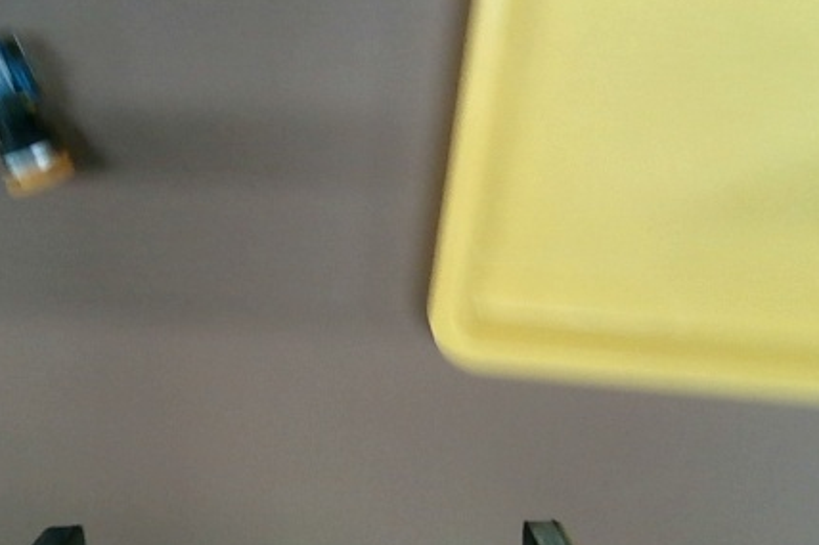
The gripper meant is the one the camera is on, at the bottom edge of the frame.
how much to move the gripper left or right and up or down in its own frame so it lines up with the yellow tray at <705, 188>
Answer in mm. You'd move 214mm right and 74mm up.
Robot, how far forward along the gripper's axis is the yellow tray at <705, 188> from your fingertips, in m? Around 0.266m to go.
